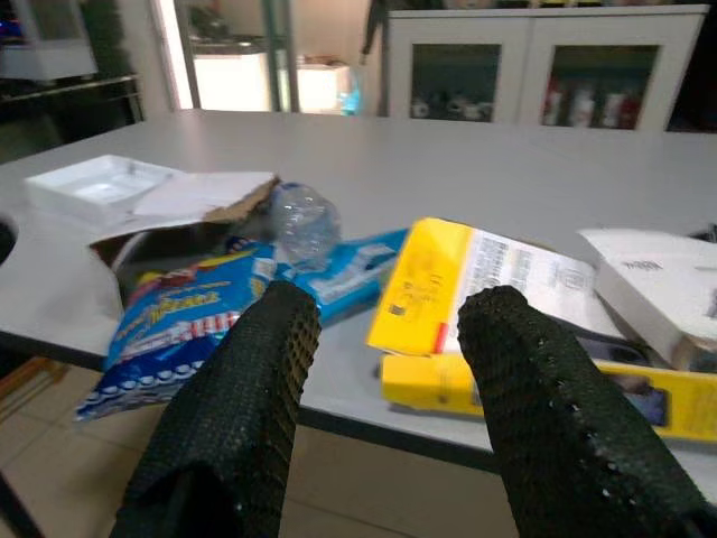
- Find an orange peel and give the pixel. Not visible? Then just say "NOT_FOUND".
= NOT_FOUND
